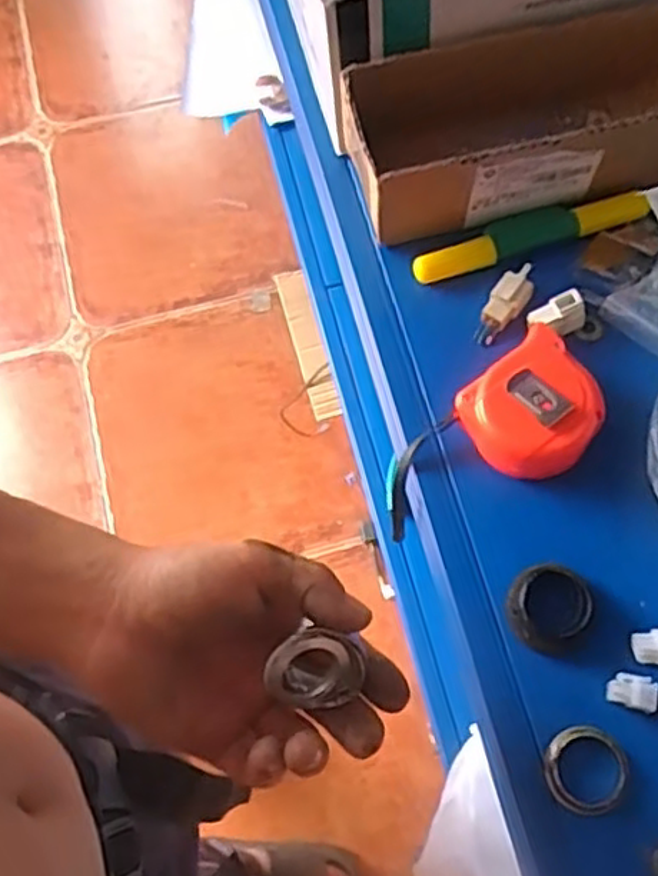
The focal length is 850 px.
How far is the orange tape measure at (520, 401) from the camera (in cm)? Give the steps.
Edges: (483, 460), (583, 366)
Real span ≈ 7.2 cm
Apparent span = sqrt((583 - 483)^2 + (460 - 366)^2) = 137 px
Depth = focal length * real span / apparent span = 850 * 7.2 / 137 = 44.7 cm
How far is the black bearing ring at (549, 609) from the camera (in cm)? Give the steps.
Edges: (549, 563), (549, 656)
Real span ≈ 4.6 cm
Apparent span = 656 - 563 = 93 px
Depth = focal length * real span / apparent span = 850 * 4.6 / 93 = 42.0 cm
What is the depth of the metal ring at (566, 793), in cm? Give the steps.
Edges: (586, 725), (586, 816)
Real span ≈ 4.2 cm
Apparent span = 816 - 725 = 91 px
Depth = focal length * real span / apparent span = 850 * 4.2 / 91 = 39.2 cm
